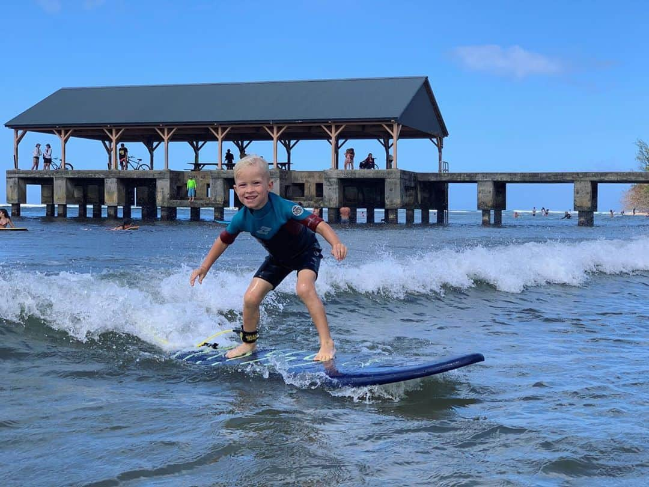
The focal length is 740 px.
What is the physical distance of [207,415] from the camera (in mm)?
4473

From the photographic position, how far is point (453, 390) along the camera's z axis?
17.3ft

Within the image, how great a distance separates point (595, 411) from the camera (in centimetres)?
464

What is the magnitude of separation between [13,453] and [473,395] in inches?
117

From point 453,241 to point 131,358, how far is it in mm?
20157

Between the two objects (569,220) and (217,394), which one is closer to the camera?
(217,394)

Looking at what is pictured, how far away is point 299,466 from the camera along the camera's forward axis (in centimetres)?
363

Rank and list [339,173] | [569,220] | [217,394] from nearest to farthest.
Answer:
1. [217,394]
2. [339,173]
3. [569,220]

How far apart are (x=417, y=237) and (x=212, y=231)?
31.1 ft

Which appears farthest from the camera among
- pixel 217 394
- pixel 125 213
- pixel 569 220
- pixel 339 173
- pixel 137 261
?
pixel 569 220

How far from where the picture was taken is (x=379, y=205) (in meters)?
40.0

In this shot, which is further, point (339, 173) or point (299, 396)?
point (339, 173)

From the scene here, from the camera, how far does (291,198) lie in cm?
3866

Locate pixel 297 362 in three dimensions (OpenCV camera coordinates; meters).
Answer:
(-0.21, 0.93, 5.81)

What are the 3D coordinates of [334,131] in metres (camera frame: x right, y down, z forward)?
(0.51, -5.72, 37.69)

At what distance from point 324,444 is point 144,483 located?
1.03 metres

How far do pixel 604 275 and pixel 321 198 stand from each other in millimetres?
23746

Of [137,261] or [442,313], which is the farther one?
[137,261]

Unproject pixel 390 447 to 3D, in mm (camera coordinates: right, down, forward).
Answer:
(355, 1091, 3945)

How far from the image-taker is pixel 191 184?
4009cm

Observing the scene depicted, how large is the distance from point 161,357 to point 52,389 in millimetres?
1226

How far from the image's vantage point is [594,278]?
47.8 feet

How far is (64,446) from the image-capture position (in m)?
3.84
